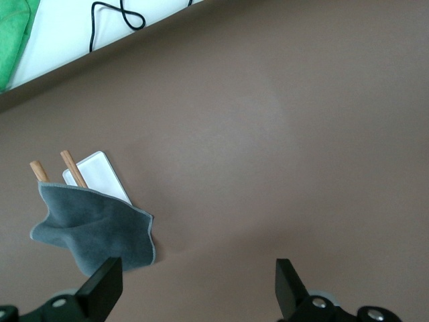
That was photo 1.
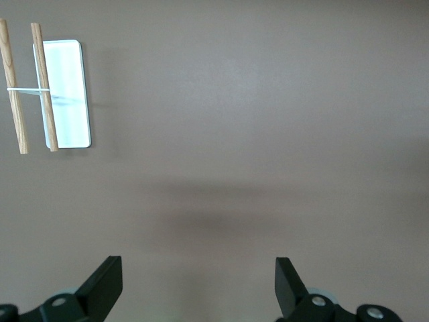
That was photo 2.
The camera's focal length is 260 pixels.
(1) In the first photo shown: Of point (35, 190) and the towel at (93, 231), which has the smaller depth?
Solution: towel at (93, 231)
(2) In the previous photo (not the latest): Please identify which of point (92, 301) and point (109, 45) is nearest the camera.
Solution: point (92, 301)
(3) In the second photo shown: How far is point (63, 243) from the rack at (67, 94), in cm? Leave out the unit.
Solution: 36.6
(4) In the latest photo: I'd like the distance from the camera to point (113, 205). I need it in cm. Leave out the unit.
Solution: 62.5
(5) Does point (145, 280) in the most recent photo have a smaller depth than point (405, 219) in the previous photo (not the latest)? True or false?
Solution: false
